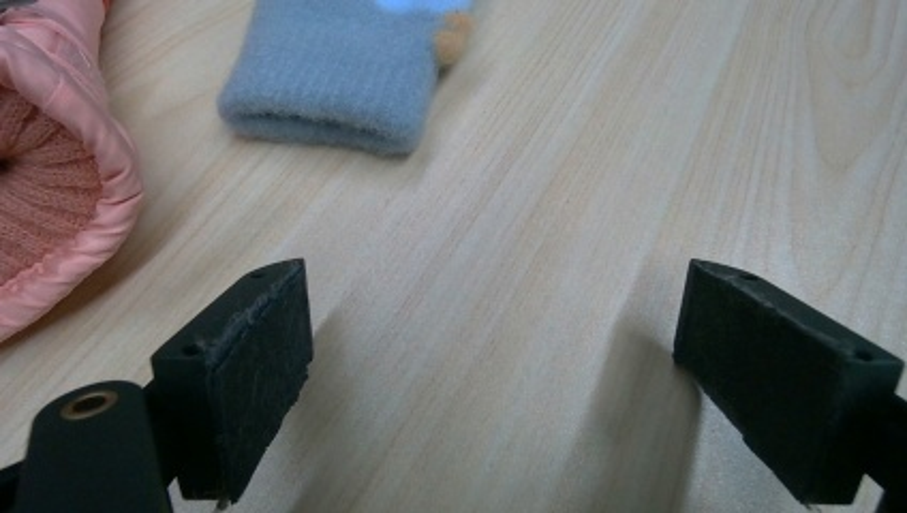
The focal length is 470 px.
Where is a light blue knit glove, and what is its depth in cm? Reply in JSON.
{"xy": [334, 71], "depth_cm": 12.1}
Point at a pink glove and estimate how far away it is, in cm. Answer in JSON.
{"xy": [71, 187], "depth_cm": 9.1}
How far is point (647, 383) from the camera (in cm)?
10.1
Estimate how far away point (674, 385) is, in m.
0.100
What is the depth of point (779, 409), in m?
0.068
